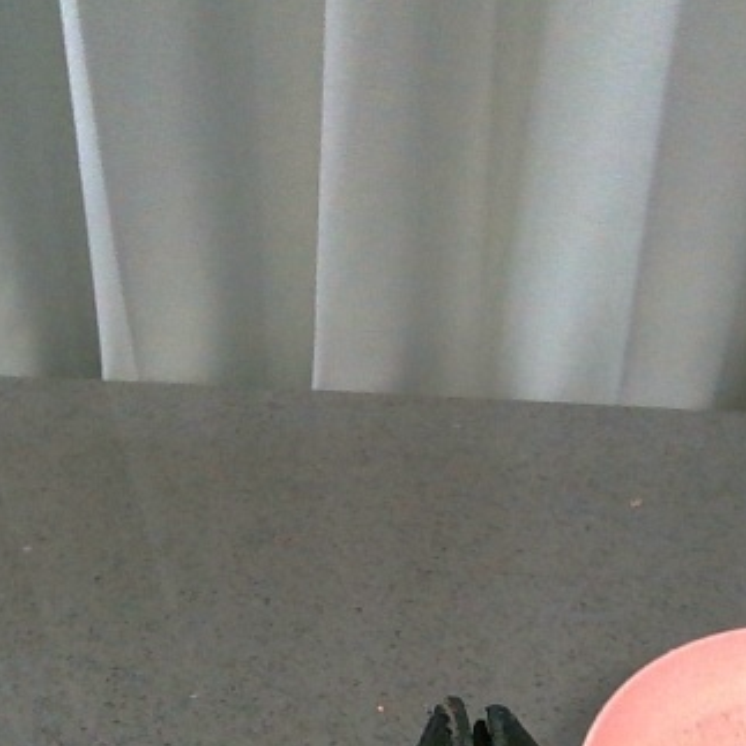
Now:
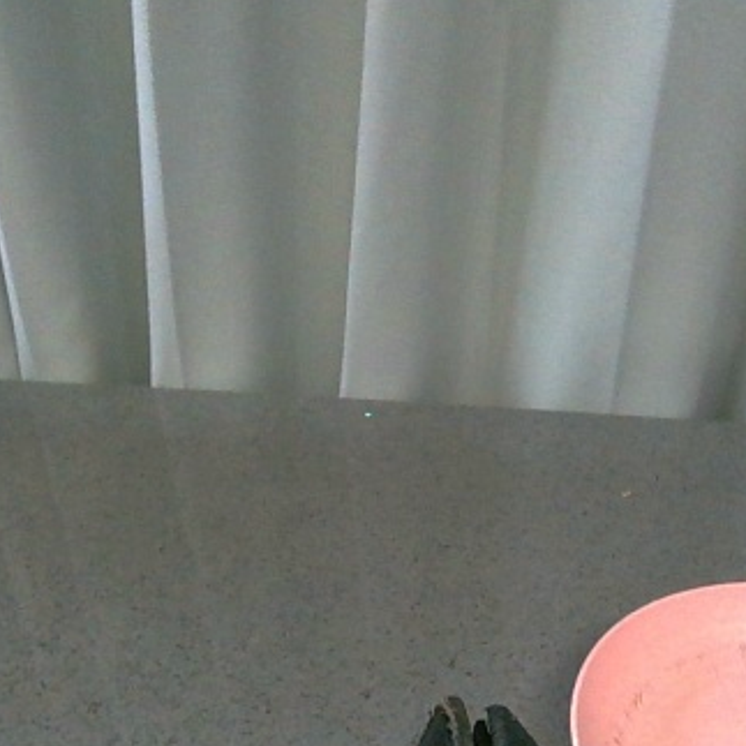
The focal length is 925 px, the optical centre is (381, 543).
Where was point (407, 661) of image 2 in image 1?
[378, 722]
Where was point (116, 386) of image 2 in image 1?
[63, 380]
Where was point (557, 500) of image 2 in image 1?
[557, 511]
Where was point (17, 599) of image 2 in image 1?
out of view
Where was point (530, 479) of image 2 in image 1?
[525, 485]
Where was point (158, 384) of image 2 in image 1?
[109, 376]
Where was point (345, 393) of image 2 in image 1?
[318, 384]
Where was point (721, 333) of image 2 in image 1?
[742, 313]
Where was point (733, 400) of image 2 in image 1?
out of view
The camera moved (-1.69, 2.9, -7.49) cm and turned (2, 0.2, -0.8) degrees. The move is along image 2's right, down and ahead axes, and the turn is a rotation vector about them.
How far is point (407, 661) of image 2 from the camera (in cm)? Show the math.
Match in image 1: (378, 722)
Lens distortion: small
Corrected for the turn = (378, 722) rotated by (-2, -0.2, 0.8) degrees = (372, 756)
Parallax in y = 756 - 661 = 95 px
Pixels from centre = 756 - 543 = 213 px
Depth = (focal length * move down - pixels from centre * move ahead) / parallax = (925 * 2.9 - 213 * (-7.49)) / 95 = (2682.5 - (-1595.37)) / 95 = 4277.87 / 95 = 45.0 cm
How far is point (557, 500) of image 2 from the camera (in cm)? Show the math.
Match in image 1: (557, 511)
Lens distortion: small
Corrected for the turn = (557, 511) rotated by (-2, -0.2, 0.8) degrees = (554, 546)
Parallax in y = 546 - 500 = 46 px
Pixels from centre = 546 - 543 = 3 px
Depth = (focal length * move down - pixels from centre * move ahead) / parallax = (925 * 2.9 - 3 * (-7.49)) / 46 = (2682.5 - (-22.47)) / 46 = 2704.97 / 46 = 58.8 cm
